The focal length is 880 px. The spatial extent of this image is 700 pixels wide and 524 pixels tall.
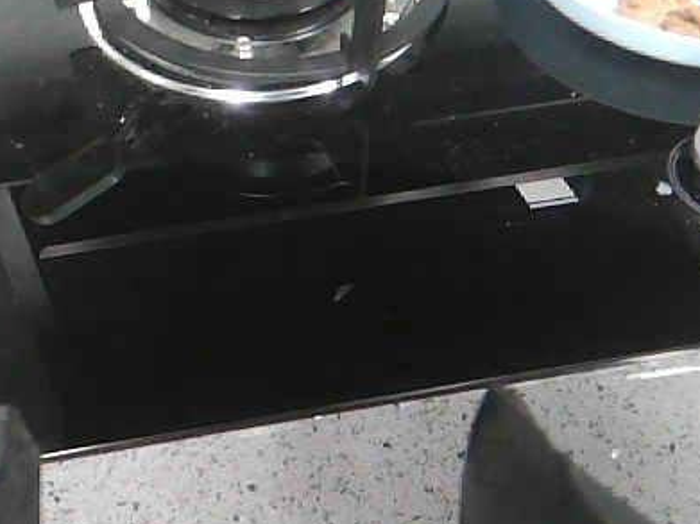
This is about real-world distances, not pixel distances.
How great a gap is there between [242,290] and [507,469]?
22.9 centimetres

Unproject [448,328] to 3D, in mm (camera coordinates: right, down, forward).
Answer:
(36, 24, 325)

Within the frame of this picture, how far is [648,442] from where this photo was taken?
0.31 metres

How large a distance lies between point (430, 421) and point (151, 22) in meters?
0.23

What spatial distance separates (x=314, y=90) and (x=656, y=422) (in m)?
0.20

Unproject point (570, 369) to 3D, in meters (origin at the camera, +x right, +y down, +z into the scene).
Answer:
(0.077, 0.038, 0.319)

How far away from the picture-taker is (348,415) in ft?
1.00

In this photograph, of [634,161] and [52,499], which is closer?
[52,499]

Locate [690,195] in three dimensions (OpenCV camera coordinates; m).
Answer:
(0.134, -0.026, 0.366)

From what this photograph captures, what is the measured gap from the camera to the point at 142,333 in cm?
31.6

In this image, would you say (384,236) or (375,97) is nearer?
(384,236)

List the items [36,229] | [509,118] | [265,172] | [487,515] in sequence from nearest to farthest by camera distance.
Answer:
1. [487,515]
2. [36,229]
3. [265,172]
4. [509,118]

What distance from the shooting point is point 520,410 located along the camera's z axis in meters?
0.11

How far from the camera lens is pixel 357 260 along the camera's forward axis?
341 millimetres

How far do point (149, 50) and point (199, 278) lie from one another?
122 mm

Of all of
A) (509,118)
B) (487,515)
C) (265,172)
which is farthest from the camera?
(509,118)

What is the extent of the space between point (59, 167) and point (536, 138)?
203mm

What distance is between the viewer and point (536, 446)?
0.10m

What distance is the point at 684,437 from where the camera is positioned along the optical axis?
308 mm

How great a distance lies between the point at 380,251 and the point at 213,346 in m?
0.08

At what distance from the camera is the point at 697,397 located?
31.7 centimetres

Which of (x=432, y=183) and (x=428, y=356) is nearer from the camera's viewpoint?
(x=428, y=356)

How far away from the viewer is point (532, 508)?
0.10m
